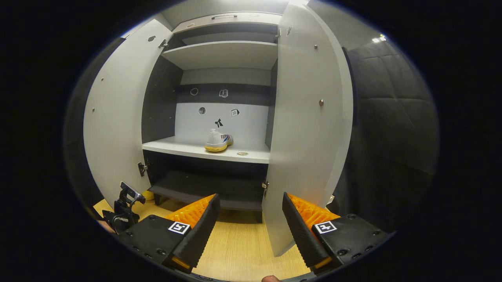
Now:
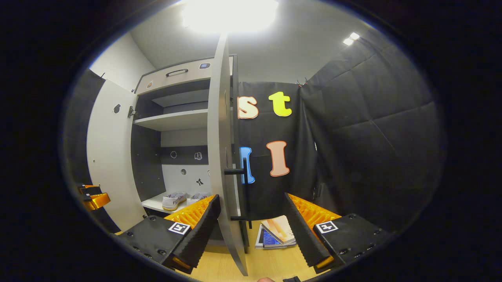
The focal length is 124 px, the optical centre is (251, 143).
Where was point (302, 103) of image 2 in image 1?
hidden
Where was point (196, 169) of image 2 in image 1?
[218, 107]
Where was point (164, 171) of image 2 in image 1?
[178, 110]
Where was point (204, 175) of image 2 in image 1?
[226, 114]
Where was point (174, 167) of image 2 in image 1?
[192, 105]
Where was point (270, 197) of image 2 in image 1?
hidden
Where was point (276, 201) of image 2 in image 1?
hidden
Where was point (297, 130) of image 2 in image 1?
hidden
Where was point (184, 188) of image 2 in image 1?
[198, 130]
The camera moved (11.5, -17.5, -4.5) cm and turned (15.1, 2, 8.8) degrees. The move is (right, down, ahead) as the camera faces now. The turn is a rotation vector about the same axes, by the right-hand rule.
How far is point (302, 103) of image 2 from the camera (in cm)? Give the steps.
Same point in image 1: hidden, so can't triangulate
Depth ≈ 107.3 cm
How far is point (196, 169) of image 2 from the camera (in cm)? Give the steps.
Same point in image 1: (218, 107)
Lens distortion: too large to triangulate
Depth ≈ 63.5 cm
